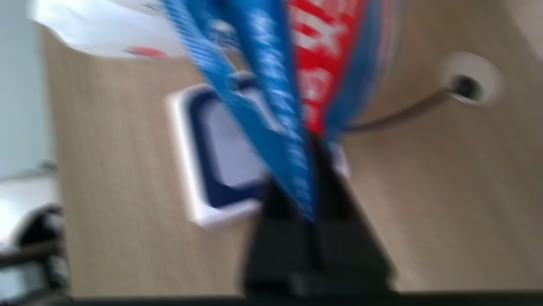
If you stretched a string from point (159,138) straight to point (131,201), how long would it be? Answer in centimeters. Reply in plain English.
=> About 5.6 cm, straight-line.
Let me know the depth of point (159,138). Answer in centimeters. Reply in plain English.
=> Around 23.5 cm.
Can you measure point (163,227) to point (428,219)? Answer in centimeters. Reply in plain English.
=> My estimate is 20.9 cm.
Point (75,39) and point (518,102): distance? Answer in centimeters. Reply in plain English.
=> I get 38.5 cm.
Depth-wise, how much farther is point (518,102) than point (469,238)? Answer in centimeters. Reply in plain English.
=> Close to 3.6 cm.
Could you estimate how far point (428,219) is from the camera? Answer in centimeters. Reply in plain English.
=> 21.6 cm or so.
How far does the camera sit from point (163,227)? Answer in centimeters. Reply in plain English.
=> 21.8 cm.
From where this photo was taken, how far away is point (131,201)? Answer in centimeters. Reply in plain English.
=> I'd estimate 22.3 cm.
